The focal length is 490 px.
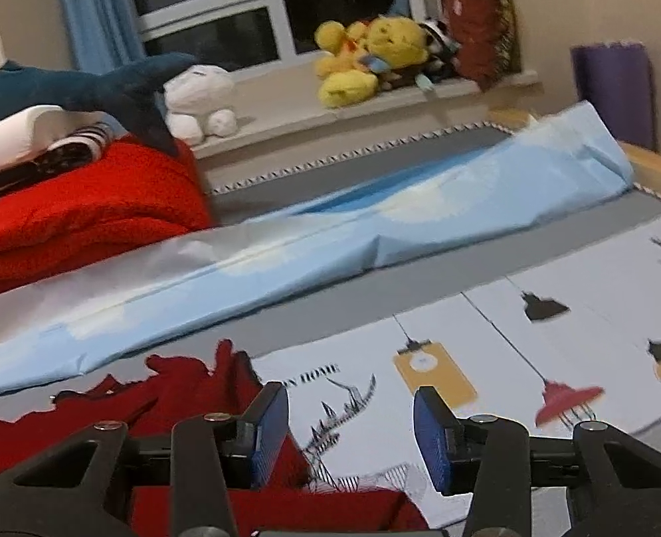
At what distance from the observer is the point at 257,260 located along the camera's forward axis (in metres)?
0.833

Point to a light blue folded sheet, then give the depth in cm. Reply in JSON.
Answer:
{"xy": [290, 246], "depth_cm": 84.7}

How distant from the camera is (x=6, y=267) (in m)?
0.778

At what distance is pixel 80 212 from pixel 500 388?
0.710 metres

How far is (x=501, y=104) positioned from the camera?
4.488ft

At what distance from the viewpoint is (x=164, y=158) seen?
983 millimetres

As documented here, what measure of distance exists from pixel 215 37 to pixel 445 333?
1899 millimetres

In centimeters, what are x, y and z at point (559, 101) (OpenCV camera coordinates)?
(69.6, -51.6, 135.0)

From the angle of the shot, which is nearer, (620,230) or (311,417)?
(311,417)

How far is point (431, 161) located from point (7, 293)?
2.988 feet

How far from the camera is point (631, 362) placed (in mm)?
444

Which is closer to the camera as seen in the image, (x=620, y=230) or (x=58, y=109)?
(x=620, y=230)

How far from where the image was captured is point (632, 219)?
27.24 inches

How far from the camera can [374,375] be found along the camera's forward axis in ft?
1.786

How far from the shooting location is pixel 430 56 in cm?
139.6

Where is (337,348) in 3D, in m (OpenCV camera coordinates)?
(0.008, 0.098, 0.606)

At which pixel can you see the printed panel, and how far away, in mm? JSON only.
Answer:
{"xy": [589, 312], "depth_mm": 533}

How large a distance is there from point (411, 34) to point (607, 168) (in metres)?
0.791

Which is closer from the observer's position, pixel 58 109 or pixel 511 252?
pixel 511 252
